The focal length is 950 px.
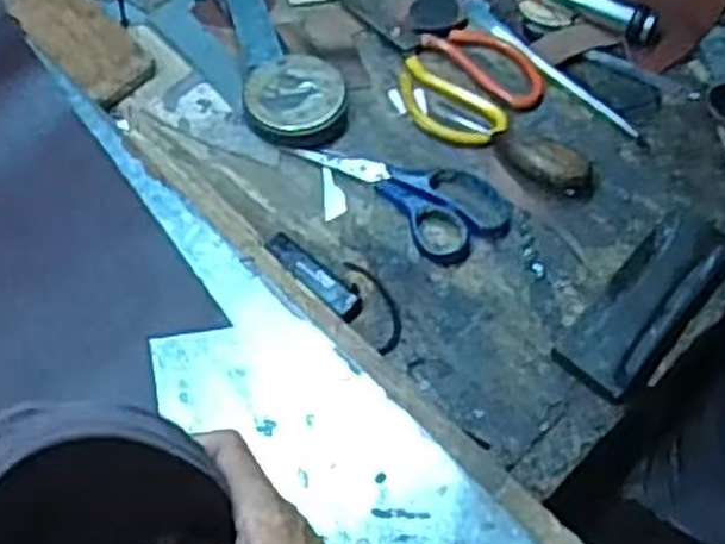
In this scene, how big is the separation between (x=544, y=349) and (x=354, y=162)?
19.3 cm

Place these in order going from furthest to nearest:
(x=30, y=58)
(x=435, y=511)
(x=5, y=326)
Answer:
(x=30, y=58), (x=5, y=326), (x=435, y=511)

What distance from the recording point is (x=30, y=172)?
0.675m

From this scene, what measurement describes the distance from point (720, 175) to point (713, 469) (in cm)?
74.0

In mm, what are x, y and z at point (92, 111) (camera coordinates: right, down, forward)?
(-199, -118, 699)

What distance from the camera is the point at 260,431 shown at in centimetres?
57.6

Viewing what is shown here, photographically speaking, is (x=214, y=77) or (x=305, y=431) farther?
(x=214, y=77)

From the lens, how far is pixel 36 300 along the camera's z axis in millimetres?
628

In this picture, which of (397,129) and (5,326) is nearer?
(5,326)

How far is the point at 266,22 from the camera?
760mm

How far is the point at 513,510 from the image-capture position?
54.3cm

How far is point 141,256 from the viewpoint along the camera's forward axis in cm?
63.7

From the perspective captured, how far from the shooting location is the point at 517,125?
2.320 ft

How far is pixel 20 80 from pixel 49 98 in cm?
2.7

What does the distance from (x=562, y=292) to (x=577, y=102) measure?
167 mm

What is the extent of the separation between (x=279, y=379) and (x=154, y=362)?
0.081 meters

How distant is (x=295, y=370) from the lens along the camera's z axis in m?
0.594

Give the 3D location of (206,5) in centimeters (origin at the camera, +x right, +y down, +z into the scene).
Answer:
(-12.7, -21.7, 77.8)

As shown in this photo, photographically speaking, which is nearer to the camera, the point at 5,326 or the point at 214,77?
the point at 5,326

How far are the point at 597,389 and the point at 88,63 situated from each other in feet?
1.448

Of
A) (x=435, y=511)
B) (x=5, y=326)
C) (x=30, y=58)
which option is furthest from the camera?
(x=30, y=58)

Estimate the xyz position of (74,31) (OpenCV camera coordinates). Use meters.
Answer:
(-0.226, -0.189, 0.747)

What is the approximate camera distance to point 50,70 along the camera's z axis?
0.710 metres
